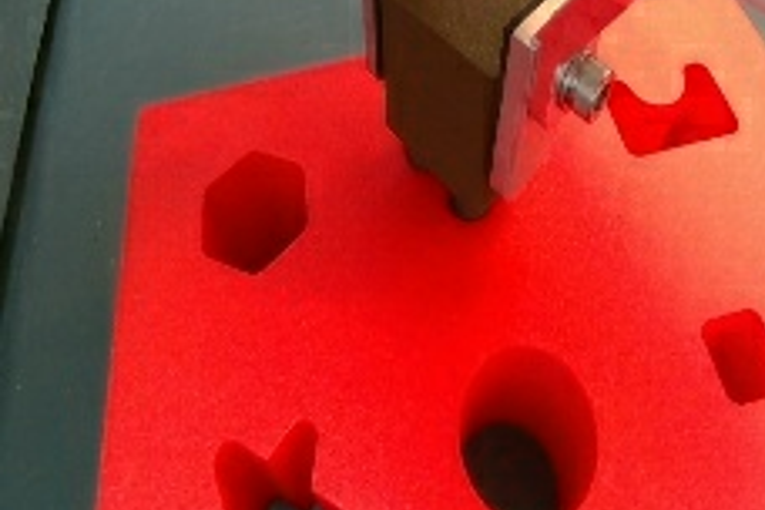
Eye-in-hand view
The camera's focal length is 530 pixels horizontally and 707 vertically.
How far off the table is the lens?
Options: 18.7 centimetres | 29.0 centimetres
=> 18.7 centimetres
